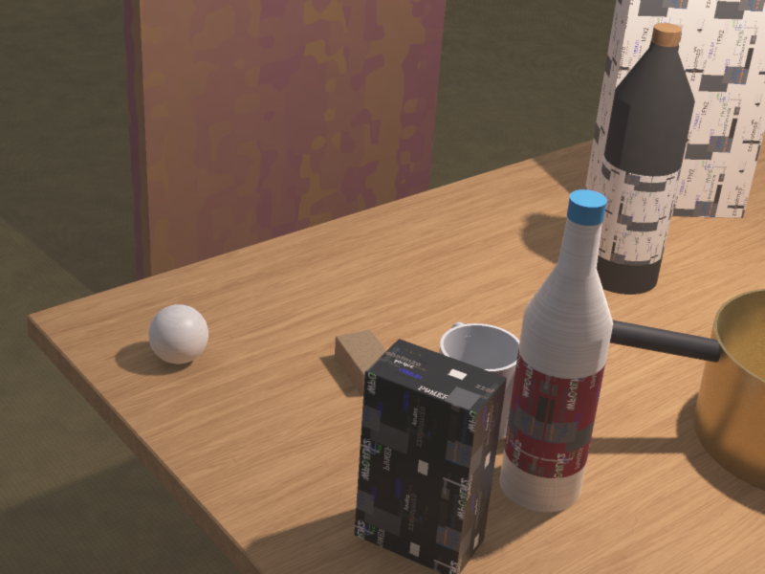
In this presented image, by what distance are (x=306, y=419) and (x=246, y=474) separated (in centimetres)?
10.1

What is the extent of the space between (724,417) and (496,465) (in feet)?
0.723

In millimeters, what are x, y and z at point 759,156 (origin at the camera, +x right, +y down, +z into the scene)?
(551, -191, 1805)

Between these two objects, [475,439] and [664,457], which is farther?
[664,457]

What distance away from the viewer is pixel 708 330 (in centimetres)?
139.7

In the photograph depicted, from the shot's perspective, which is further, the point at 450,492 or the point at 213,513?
the point at 213,513

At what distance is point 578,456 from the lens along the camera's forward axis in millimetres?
1096

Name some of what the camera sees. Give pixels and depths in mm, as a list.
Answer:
- bottle (559, 370): 1039 mm

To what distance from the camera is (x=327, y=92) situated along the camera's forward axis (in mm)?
2389

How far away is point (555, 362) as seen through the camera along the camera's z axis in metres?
1.036

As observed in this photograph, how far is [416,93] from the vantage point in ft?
8.331

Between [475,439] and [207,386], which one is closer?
[475,439]

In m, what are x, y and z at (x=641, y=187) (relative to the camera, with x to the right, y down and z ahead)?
(0.289, -0.110, 1.379)

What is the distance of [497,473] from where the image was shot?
1.163 m

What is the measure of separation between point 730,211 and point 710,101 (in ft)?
0.543

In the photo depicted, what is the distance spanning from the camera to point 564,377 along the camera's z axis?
1042 mm

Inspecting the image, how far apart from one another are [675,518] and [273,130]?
55.38 inches

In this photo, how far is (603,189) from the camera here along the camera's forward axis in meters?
1.412
